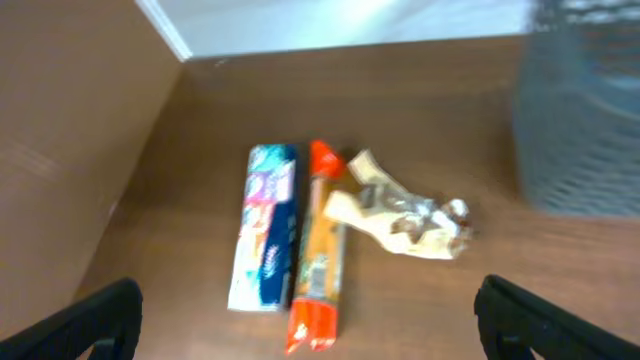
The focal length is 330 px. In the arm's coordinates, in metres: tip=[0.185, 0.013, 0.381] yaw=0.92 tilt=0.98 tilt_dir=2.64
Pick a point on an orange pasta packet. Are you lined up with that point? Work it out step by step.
Orange pasta packet: pixel (320, 261)
Spot straight below the gripper: (381, 347)
Gap right in the image ≈ -0.074 m
Gap up in the image ≈ 0.105 m
Image right, in the arm's axes = (cos(yaw), sin(yaw)) = (cos(0.92), sin(0.92)) = (0.606, 0.796)
Image up, in the arm's axes = (-sin(yaw), cos(yaw)) = (-0.796, 0.606)
Move = gap right * image right + gap up * image up = -0.074 * (0.606, 0.796) + 0.105 * (-0.796, 0.606) = (-0.128, 0.005) m
Goal = tip + move = (0.185, 0.013) + (-0.128, 0.005) = (0.057, 0.018) m
Length of the move = sqrt((-0.128)^2 + 0.005^2) = 0.128 m
Lined up (within 0.02 m)? 0.128 >= 0.02, so no
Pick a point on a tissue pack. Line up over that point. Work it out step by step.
Tissue pack: pixel (266, 240)
Spot straight below the gripper: (381, 347)
Gap right in the image ≈ -0.156 m
Gap up in the image ≈ 0.141 m
Image right, in the arm's axes = (cos(yaw), sin(yaw)) = (cos(0.92), sin(0.92)) = (0.606, 0.796)
Image up, in the arm's axes = (-sin(yaw), cos(yaw)) = (-0.796, 0.606)
Move = gap right * image right + gap up * image up = -0.156 * (0.606, 0.796) + 0.141 * (-0.796, 0.606) = (-0.207, -0.039) m
Goal = tip + move = (0.185, 0.013) + (-0.207, -0.039) = (-0.022, -0.026) m
Length of the move = sqrt((-0.207)^2 + (-0.039)^2) = 0.211 m
Lined up to begin with (within 0.02 m)? 0.211 >= 0.02, so no
